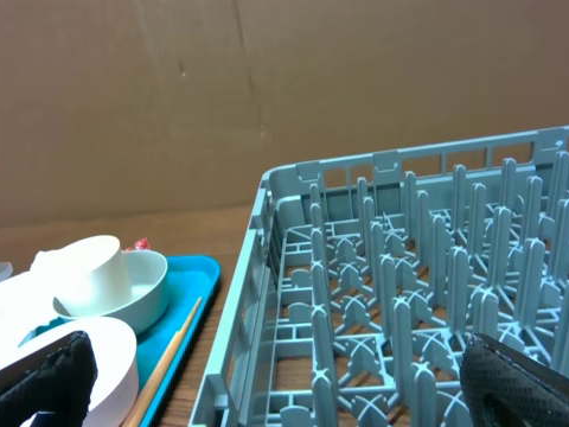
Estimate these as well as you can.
Can you tell me whether the point at [338, 281] or the point at [556, 376] is closer to the camera? Answer in a sentence. Answer: Of the two, the point at [338, 281] and the point at [556, 376], the one nearest the camera is the point at [556, 376].
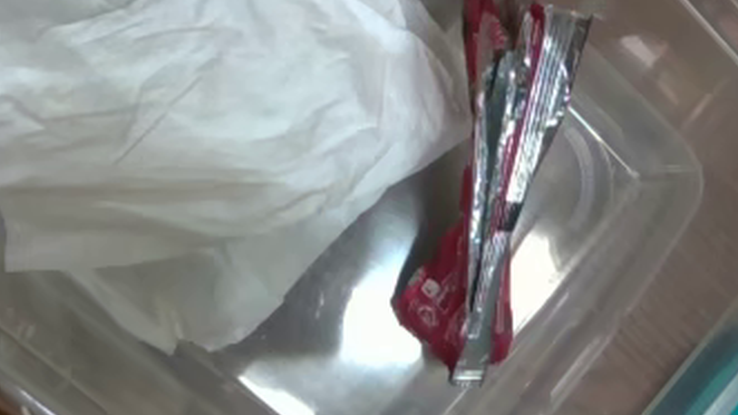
Can you tell me whether the point at [175, 324] or the point at [703, 208] is closer to the camera? Answer in a sentence. Answer: Of the two, the point at [175, 324] and the point at [703, 208], the one nearest the camera is the point at [175, 324].
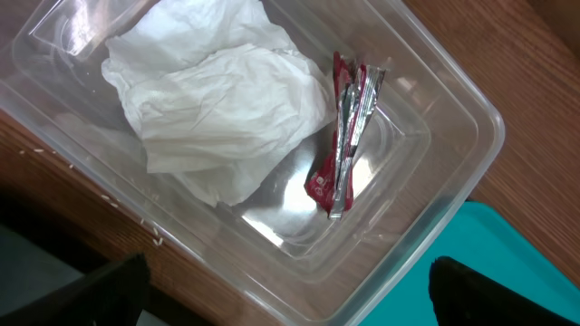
Can you tell me whether the point at [242, 309] or the point at [145, 52] is closer to the camera? Answer in a sentence. Answer: Of the two, the point at [242, 309] and the point at [145, 52], the one nearest the camera is the point at [145, 52].
